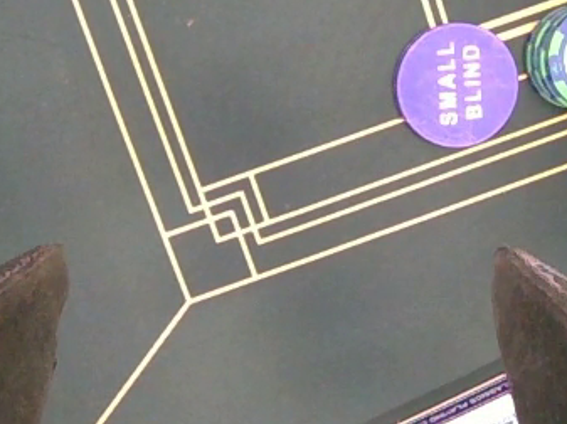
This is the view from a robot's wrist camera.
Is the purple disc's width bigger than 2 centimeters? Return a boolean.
true
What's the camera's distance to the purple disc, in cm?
27.5
